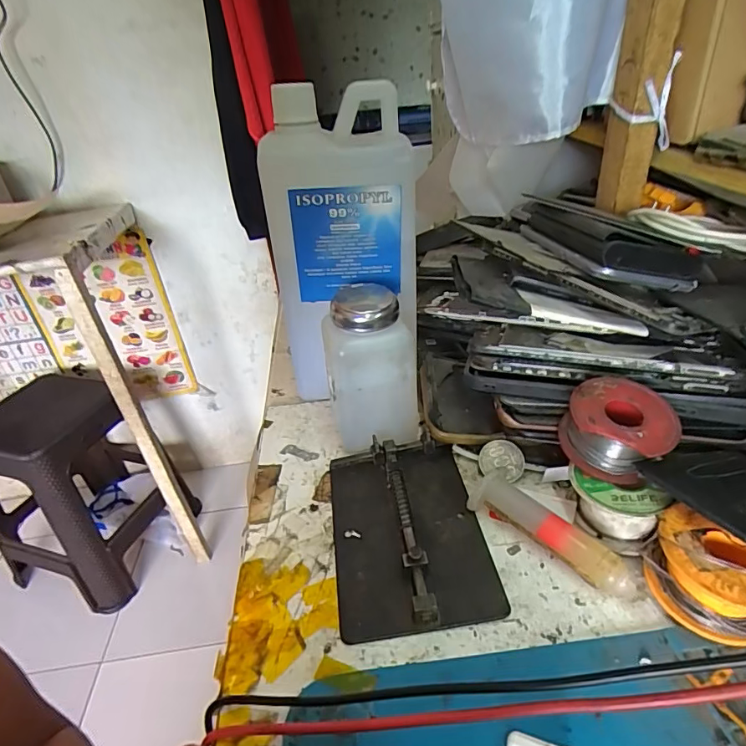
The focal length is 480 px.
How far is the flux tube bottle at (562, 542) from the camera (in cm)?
24.6
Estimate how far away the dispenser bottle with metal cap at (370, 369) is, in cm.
30.9
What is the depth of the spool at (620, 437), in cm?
25.6
